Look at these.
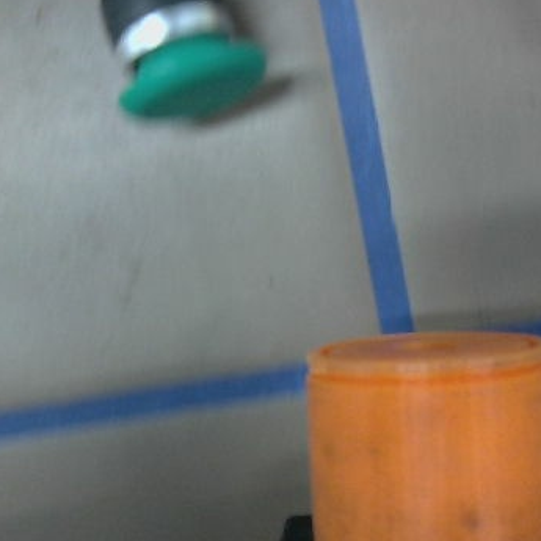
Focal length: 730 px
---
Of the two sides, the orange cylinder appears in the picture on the right.
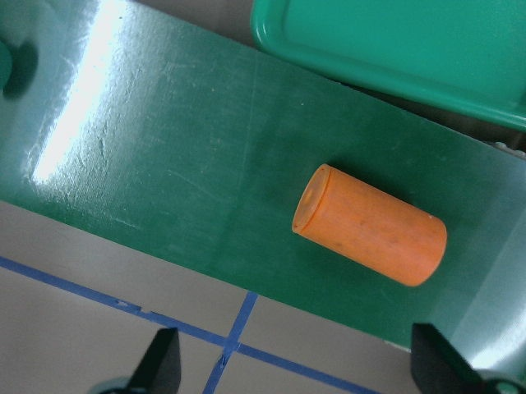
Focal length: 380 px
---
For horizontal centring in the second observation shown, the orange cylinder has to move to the left.
